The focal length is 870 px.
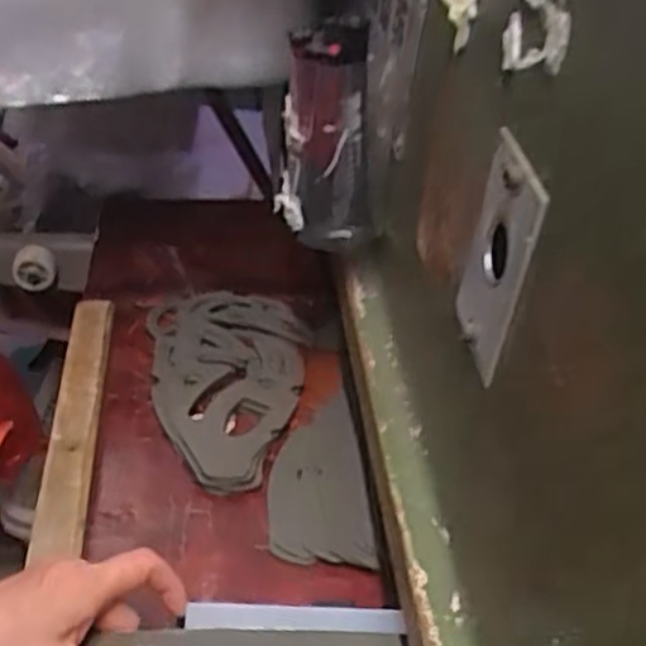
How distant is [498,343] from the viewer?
38.6cm

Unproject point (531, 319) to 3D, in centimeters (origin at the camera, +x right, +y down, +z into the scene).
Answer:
(7.9, 0.0, 35.4)

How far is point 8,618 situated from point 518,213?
1.003 ft

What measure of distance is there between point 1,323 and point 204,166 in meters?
0.31

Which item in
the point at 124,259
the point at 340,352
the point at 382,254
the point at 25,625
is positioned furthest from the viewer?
the point at 124,259

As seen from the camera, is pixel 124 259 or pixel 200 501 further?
pixel 124 259

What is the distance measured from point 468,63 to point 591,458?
23.0 centimetres

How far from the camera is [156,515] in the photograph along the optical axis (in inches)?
22.03

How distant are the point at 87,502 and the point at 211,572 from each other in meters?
0.09

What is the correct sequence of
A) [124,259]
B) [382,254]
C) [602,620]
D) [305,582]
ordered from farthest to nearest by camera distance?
[124,259] → [382,254] → [305,582] → [602,620]

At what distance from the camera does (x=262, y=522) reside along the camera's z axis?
0.56 metres

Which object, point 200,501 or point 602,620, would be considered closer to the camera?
point 602,620

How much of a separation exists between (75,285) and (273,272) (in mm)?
220

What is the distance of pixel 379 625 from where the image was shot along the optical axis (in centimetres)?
46.0

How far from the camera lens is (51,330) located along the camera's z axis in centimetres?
100.9

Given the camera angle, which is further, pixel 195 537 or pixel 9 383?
pixel 9 383

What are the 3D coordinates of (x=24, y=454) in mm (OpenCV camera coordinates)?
(-379, 166, 1054)

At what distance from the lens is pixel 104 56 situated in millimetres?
609

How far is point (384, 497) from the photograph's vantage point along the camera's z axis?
472 millimetres

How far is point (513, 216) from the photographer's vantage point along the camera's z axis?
1.206ft

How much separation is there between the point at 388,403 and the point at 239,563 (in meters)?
0.14

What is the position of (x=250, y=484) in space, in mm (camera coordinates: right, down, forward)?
(-49, 112, 588)

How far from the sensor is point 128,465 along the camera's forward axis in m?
0.60
